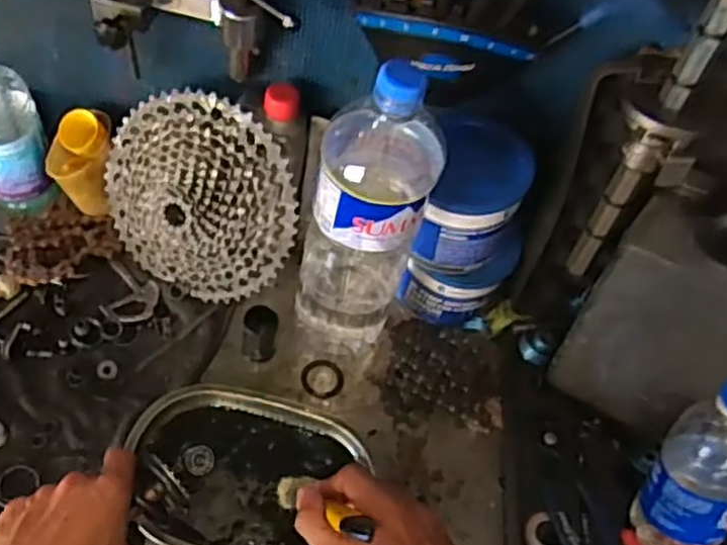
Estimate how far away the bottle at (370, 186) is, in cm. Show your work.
Opposite edges: (416, 65), (317, 332)
Real span ≈ 23.5 cm
Apparent span = sqrt((416 - 317)^2 + (332 - 65)^2) = 285 px
Focal length ≈ 720 px
Distance = focal length * real span / apparent span = 720 * 23.5 / 285 = 59.4 cm
